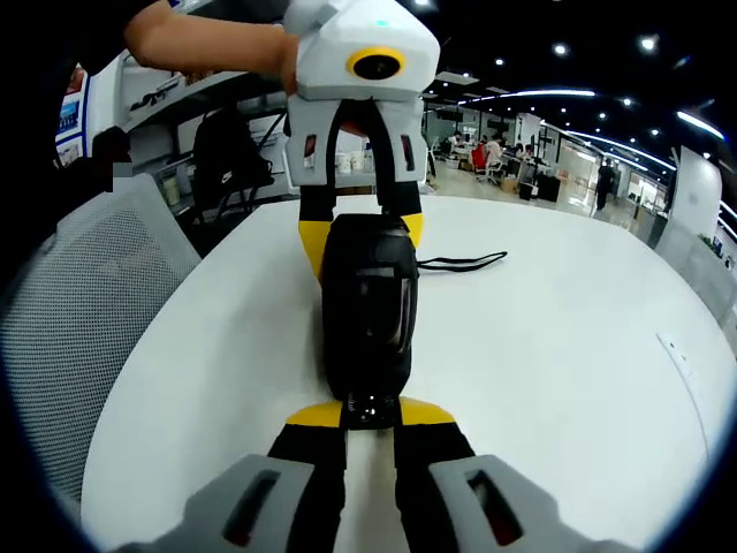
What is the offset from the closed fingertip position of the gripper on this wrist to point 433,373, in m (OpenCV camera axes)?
(0.035, -0.004, 0.021)

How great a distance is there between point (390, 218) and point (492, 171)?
16.766ft

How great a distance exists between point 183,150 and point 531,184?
4.898 m

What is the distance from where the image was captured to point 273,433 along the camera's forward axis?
11.0cm

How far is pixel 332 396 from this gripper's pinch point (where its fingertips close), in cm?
3.0

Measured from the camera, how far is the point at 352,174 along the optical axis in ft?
2.977

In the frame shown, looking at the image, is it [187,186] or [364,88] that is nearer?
[364,88]

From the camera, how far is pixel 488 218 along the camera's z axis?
38.9 cm

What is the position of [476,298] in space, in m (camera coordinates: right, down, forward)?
(0.094, 0.013, 0.208)

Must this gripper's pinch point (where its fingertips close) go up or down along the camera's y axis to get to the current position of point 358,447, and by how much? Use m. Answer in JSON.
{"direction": "down", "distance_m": 0.024}

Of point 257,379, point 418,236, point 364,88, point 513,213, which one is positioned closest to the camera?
point 364,88

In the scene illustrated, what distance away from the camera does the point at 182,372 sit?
0.134 m

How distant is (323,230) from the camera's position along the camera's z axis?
14.8 cm

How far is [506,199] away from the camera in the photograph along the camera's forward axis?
3.306m

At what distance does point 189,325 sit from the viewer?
17.5 centimetres

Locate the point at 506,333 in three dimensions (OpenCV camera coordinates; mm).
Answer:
(107, 39, 171)

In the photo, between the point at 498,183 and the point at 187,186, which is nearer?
the point at 187,186

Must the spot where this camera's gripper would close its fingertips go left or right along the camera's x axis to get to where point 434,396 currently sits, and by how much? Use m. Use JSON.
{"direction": "right", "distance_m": 0.033}

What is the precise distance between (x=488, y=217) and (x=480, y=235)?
10.1 cm

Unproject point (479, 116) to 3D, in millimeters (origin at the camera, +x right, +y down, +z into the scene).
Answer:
(2518, -3952, 4333)

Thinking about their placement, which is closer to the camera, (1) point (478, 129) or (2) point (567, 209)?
(2) point (567, 209)

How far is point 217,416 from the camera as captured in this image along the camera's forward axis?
113 millimetres

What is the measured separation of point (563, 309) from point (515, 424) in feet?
0.484

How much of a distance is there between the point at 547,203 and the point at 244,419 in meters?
4.977

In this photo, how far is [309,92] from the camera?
0.347ft

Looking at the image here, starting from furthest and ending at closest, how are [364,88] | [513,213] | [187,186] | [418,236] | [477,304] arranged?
[187,186] → [513,213] → [477,304] → [418,236] → [364,88]

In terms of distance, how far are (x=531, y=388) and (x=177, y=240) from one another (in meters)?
0.408
